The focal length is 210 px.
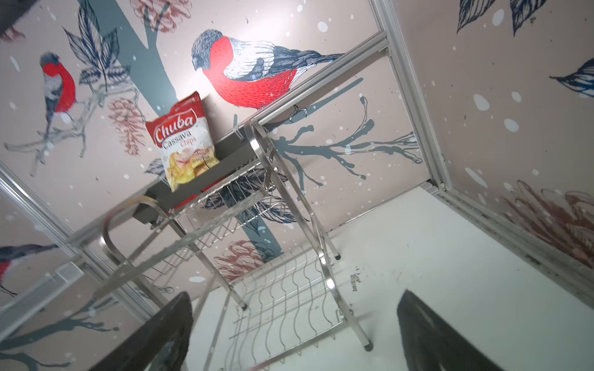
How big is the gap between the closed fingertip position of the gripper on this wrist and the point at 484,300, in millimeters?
412

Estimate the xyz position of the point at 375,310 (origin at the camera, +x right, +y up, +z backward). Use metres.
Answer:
(0.159, -0.239, -0.416)

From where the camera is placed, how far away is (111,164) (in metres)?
0.69

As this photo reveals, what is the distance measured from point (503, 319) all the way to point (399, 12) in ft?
1.91

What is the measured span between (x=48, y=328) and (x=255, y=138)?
889 millimetres

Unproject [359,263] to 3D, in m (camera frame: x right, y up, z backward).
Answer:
(0.161, -0.193, -0.531)

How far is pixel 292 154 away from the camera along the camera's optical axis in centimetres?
67.2

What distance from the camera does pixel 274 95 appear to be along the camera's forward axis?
61.0 centimetres

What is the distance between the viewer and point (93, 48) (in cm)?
58.4

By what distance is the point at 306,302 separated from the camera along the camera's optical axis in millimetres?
519

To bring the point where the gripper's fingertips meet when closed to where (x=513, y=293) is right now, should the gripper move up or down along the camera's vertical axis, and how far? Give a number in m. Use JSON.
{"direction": "down", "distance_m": 0.112}

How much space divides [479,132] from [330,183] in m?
0.39

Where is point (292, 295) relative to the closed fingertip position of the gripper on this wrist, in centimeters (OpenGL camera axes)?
(-0.8, -23.4, -46.6)

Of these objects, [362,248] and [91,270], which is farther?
[91,270]

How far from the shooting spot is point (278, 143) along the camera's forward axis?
661mm

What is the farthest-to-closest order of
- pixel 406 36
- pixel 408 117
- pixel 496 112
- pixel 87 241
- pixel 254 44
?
pixel 87 241, pixel 408 117, pixel 254 44, pixel 406 36, pixel 496 112

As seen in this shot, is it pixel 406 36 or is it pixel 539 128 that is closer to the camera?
pixel 539 128

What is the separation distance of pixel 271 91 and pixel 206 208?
43.7 cm

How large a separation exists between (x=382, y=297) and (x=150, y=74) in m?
0.81

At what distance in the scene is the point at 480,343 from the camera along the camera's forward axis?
11.77 inches

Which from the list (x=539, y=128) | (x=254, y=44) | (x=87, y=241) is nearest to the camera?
(x=539, y=128)

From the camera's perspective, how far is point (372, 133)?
2.092 ft

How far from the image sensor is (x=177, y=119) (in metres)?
0.57

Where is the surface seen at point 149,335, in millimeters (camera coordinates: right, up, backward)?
(-48, -47, -68)

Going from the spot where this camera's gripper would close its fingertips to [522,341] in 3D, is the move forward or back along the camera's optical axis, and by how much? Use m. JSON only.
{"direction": "forward", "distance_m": 0.185}

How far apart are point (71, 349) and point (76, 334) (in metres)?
0.04

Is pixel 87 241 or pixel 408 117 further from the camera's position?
pixel 87 241
